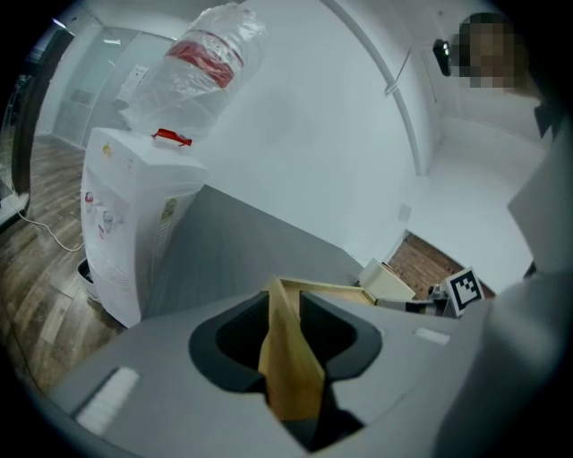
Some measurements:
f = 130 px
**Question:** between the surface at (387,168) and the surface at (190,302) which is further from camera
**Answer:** The surface at (387,168).

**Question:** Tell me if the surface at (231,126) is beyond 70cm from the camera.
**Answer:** No.

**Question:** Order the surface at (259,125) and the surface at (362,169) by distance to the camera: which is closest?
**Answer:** The surface at (259,125).

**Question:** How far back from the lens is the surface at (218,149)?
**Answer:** Approx. 47.4cm.

